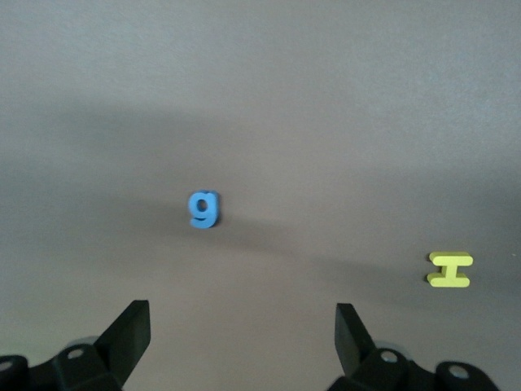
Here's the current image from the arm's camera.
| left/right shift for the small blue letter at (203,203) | 4.1 centimeters left |
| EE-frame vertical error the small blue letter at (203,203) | 4.9 centimeters up |
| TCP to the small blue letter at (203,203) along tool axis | 11.3 centimeters |
